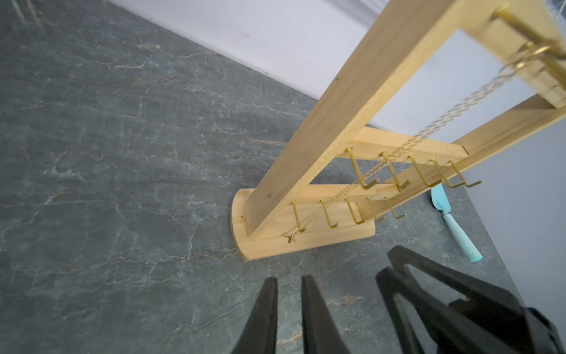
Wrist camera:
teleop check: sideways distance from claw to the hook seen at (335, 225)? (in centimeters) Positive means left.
-7.8
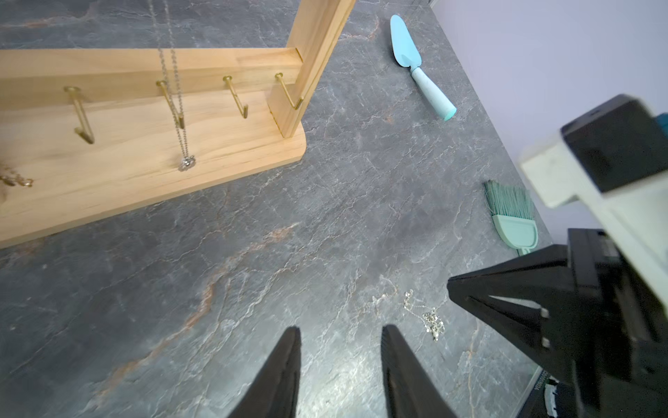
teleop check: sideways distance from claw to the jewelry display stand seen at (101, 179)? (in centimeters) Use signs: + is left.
17.6
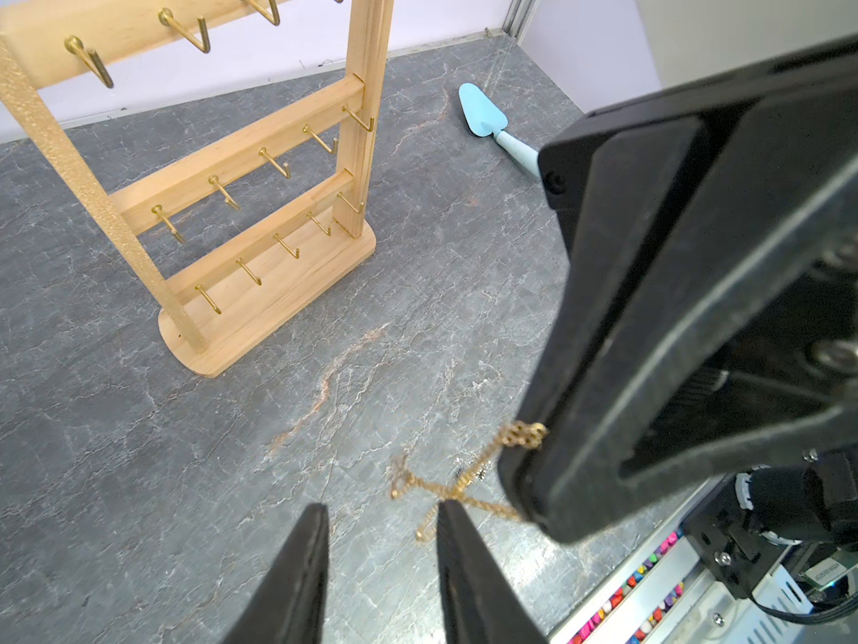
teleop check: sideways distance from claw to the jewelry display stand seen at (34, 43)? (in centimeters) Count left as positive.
13.1
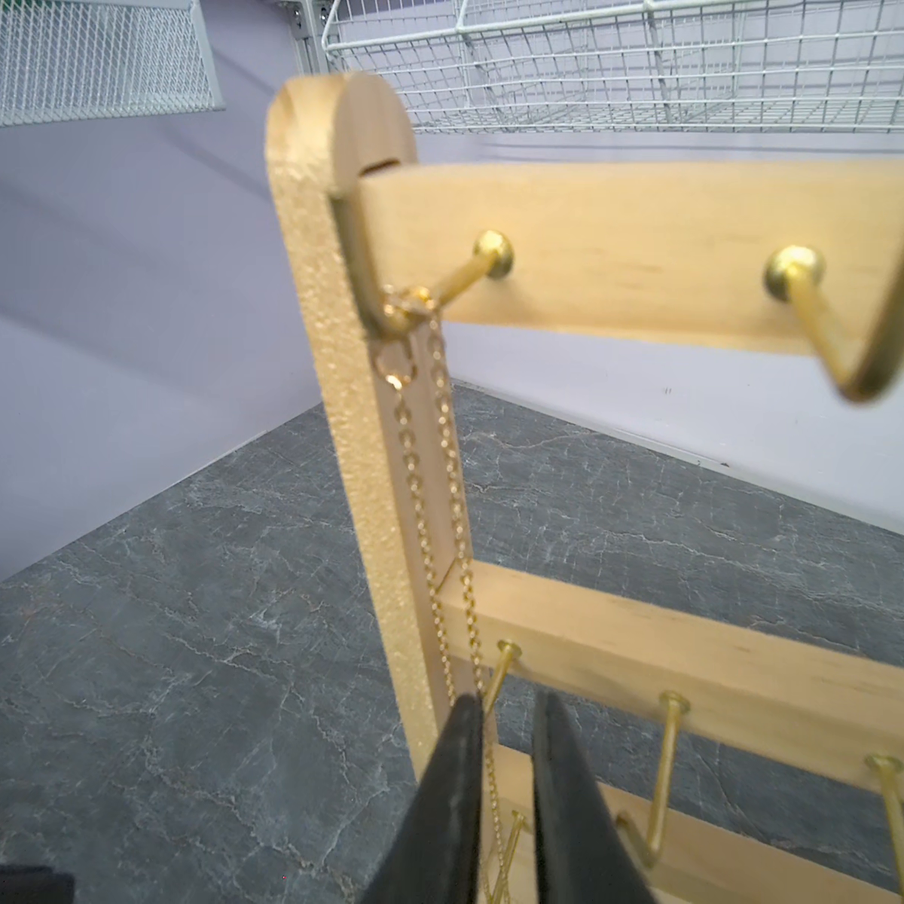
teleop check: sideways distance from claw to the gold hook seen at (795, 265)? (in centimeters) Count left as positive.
-3.5
